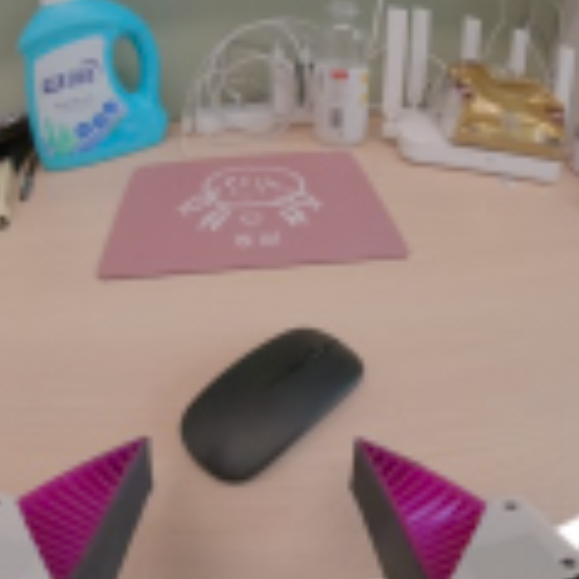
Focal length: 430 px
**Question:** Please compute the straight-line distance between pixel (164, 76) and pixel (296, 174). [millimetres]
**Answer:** 277 millimetres

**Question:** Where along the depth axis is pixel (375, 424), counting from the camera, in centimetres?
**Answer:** 23.3 centimetres

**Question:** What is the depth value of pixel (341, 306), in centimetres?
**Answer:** 30.5 centimetres

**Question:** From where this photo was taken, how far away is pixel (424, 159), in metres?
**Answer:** 0.471 metres

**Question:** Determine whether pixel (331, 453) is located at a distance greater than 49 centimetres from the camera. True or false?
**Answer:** false

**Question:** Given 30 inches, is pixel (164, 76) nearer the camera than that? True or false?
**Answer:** true

